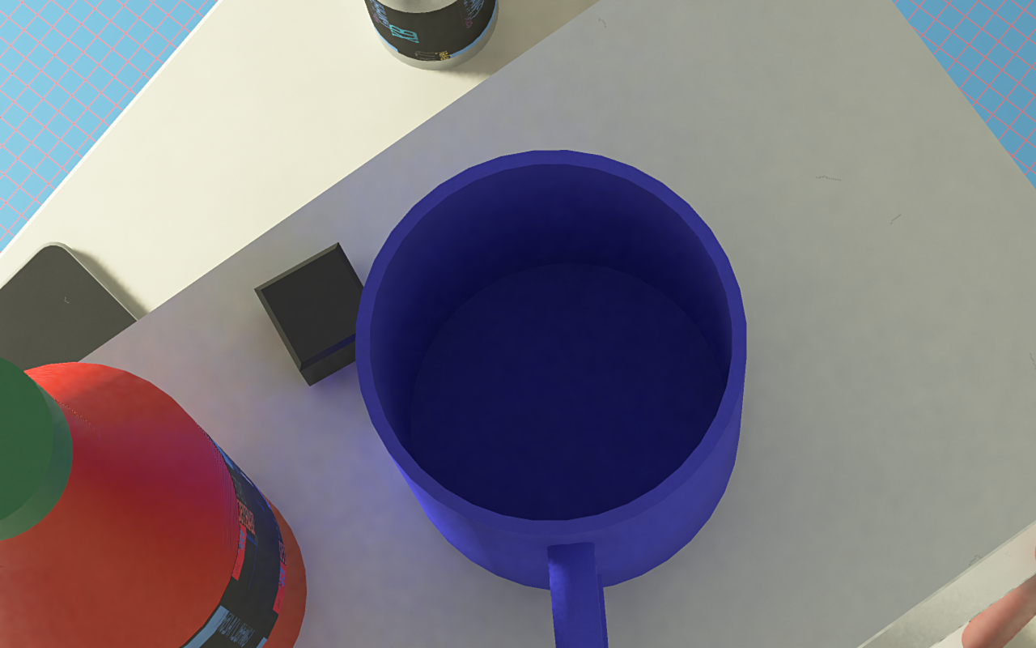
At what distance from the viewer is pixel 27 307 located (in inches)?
54.56

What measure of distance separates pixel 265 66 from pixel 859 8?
2.157 feet

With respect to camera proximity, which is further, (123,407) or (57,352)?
(57,352)

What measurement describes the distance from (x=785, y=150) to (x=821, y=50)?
2.6 centimetres

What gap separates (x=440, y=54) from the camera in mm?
1381

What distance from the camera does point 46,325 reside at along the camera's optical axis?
1.384 m

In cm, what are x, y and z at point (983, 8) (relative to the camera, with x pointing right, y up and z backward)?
(30.0, 20.3, -208.7)

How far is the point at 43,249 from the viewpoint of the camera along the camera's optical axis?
1.390 m

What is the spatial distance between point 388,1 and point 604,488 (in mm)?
582

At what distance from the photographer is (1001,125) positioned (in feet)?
6.797

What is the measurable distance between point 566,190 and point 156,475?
13.3cm

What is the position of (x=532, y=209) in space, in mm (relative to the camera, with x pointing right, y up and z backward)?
(3, 25, -711)

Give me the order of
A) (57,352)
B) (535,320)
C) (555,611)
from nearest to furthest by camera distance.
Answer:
(555,611) → (535,320) → (57,352)

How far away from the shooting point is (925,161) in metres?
0.774

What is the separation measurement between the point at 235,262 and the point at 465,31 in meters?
0.599

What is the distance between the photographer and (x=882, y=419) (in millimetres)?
762

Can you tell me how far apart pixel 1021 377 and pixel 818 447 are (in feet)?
0.166

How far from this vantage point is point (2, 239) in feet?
6.865

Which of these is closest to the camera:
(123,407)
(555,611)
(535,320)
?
(123,407)

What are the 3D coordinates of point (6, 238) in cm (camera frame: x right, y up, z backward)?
(-33.1, 5.5, -209.2)

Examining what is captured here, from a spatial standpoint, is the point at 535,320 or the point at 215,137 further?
the point at 215,137

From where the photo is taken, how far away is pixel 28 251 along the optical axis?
55.08 inches
